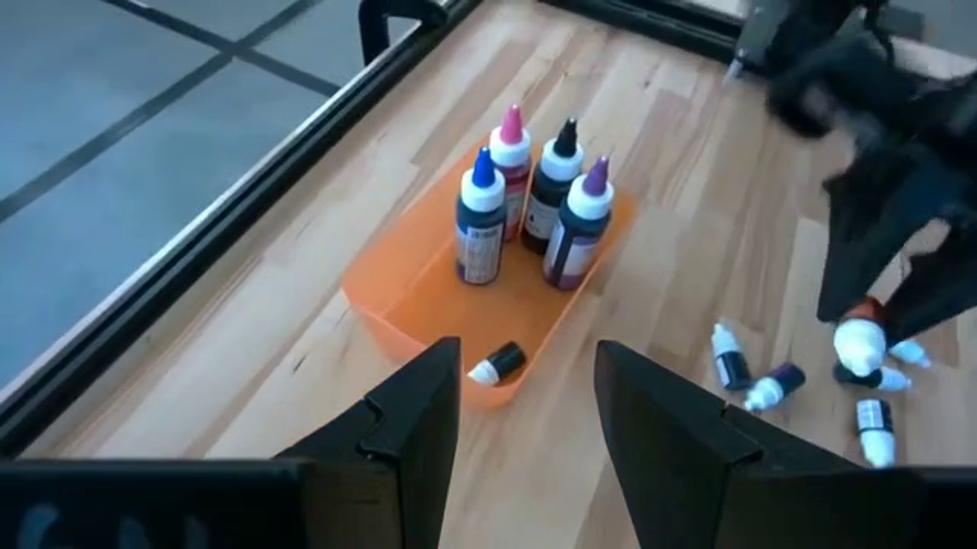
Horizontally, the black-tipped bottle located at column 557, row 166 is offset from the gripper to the right.
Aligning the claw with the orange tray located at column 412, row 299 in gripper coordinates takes 70 millimeters left and 85 millimeters down.
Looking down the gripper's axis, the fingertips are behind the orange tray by 246 millimeters.
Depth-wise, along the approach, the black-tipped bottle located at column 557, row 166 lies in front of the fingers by 235 millimeters.
